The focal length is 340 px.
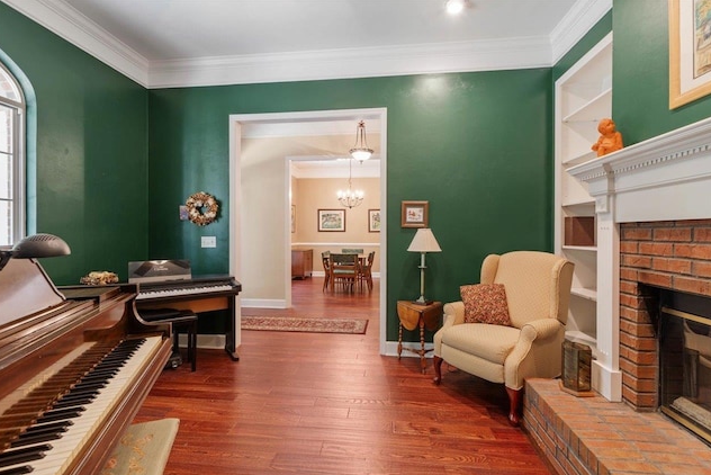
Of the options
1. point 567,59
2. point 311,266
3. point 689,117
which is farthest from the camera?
point 311,266

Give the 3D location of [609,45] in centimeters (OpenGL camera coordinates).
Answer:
(184, 139, -249)

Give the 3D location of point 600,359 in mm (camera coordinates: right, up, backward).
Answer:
(1472, -735, -2060)

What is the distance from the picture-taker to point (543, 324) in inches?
91.5

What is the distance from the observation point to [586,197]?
3.01m

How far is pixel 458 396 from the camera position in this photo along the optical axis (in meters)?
2.61

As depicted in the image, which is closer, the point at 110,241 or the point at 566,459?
the point at 566,459

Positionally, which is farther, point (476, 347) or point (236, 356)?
point (236, 356)

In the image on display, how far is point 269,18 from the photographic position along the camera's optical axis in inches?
114

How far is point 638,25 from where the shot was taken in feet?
6.20

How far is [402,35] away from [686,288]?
9.37 feet

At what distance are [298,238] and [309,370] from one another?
7039 millimetres

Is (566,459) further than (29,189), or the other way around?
(29,189)

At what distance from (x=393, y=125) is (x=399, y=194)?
0.70 meters

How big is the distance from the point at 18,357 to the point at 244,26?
307cm

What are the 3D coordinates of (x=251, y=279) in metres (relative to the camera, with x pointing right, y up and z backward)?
(-1.75, -0.71, -5.75)

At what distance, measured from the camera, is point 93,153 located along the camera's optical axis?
10.2ft

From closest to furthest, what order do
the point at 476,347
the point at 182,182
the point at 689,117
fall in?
the point at 689,117
the point at 476,347
the point at 182,182

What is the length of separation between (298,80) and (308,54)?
0.27 meters

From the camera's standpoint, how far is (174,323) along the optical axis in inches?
119

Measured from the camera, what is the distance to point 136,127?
143 inches

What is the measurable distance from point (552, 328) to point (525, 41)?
8.69 feet

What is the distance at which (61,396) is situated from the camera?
1036 mm
